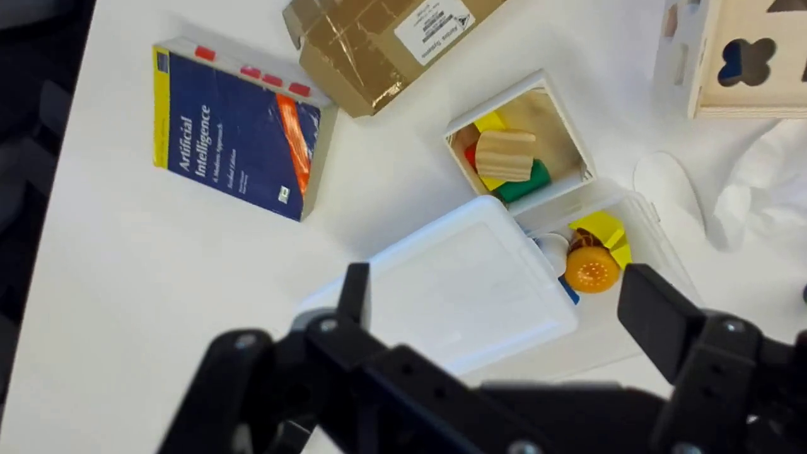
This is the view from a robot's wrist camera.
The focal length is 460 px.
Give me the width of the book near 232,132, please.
24.6 cm
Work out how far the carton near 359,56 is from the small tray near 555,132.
25.0 cm
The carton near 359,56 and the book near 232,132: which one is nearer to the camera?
the carton
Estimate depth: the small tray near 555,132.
56.2 cm
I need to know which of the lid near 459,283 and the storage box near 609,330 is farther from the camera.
the storage box
